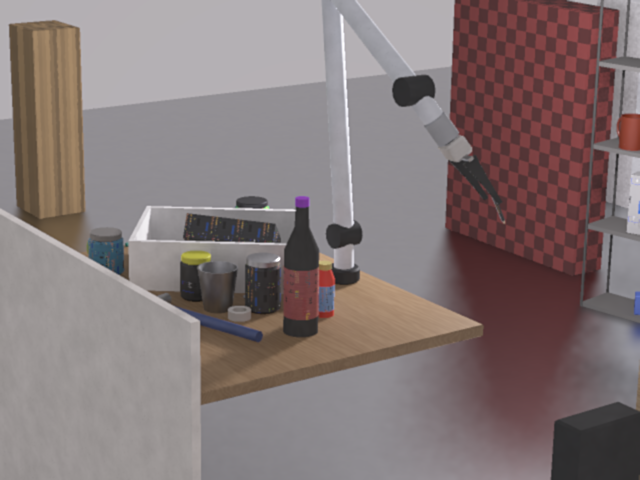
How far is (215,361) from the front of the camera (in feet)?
10.342

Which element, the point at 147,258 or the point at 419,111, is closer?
the point at 419,111

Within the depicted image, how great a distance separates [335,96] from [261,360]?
2.360 feet

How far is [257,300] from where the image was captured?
3418 mm

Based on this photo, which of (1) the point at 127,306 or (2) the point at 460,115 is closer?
(1) the point at 127,306

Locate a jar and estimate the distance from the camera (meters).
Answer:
(263,283), 3.405 meters

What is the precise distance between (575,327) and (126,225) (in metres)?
2.004

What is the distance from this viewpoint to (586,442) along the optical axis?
2316mm

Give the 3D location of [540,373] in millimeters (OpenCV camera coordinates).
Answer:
(686, 415, 4762)

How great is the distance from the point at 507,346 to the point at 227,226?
1.636m

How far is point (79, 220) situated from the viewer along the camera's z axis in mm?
6304

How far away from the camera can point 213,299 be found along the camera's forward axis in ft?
11.218

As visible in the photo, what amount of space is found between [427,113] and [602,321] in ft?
7.592

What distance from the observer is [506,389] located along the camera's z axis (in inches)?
182.40

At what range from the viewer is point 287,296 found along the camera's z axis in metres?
3.281

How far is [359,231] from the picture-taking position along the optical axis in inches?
142.87

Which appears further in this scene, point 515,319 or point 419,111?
point 515,319

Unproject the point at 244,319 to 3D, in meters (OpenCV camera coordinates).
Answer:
(-0.167, 0.176, 3.385)
